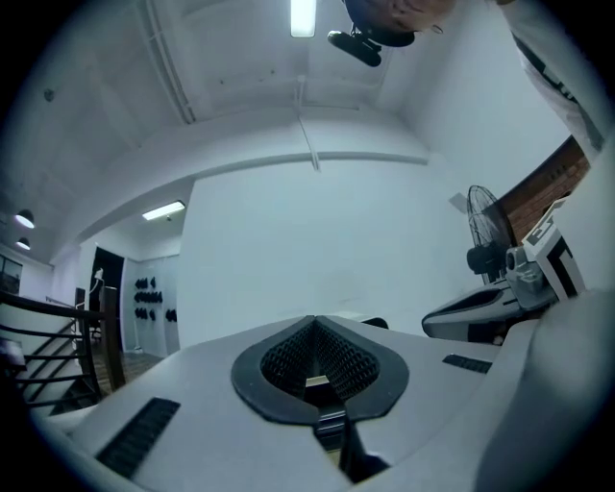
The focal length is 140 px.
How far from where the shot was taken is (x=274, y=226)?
2.800ft

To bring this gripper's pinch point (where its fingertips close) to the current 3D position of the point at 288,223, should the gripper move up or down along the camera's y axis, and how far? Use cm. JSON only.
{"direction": "up", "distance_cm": 18.0}

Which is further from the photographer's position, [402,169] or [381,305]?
[402,169]

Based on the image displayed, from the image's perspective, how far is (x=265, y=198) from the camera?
919 millimetres

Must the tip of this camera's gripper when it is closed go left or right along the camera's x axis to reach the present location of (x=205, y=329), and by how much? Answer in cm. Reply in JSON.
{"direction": "left", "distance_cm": 57.8}

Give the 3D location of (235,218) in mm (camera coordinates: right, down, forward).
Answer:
(-475, -163, 856)

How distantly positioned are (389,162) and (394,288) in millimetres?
1107

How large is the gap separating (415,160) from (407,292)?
1.32 m

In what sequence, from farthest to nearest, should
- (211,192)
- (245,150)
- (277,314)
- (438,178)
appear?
(438,178) → (245,150) → (211,192) → (277,314)

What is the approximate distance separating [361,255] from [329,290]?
0.931ft

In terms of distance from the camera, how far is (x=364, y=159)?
3.704 ft

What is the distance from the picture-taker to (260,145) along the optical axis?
1064mm

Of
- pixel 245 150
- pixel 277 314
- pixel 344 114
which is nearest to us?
pixel 277 314

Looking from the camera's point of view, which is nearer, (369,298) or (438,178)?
(369,298)

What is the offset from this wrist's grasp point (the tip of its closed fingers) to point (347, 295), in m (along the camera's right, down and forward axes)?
(0.187, 0.223, 0.638)

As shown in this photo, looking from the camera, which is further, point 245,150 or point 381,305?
point 245,150

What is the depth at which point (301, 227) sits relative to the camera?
2.830ft

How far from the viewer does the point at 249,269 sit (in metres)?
0.76

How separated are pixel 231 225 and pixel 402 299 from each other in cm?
113.1

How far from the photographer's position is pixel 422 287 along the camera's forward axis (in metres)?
0.78

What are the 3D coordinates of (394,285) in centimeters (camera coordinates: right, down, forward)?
(49.2, 24.6, 77.7)

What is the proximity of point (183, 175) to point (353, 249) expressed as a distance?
4.810 ft

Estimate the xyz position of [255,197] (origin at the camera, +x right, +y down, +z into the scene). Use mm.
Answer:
(-375, -315, 919)

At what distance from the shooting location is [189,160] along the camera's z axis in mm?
995

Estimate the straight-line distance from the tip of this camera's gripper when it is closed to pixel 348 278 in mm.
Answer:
711

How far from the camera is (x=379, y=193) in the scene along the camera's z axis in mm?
1000

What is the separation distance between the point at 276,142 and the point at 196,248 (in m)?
1.04
